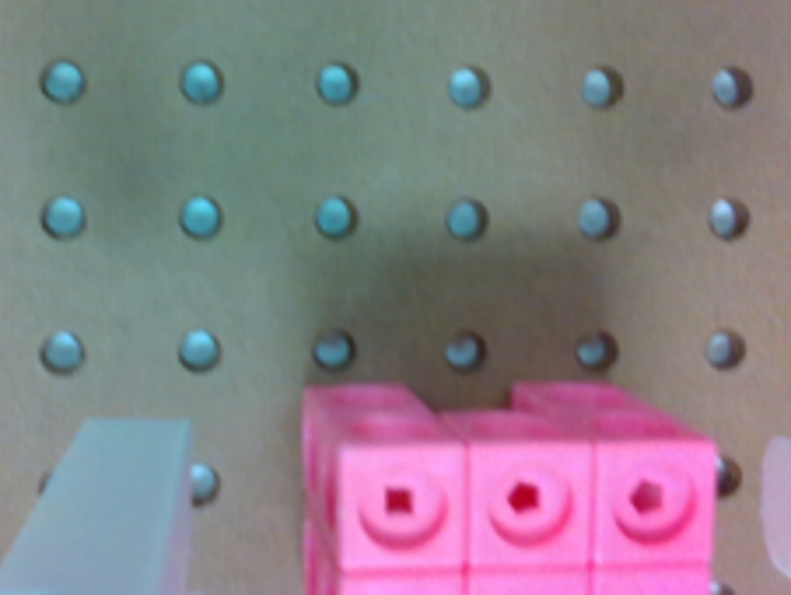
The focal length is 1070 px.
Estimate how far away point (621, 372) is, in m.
0.206
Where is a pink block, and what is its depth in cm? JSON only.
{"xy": [530, 463], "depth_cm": 16.5}
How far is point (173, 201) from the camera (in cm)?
19.8
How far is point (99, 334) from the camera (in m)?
0.198
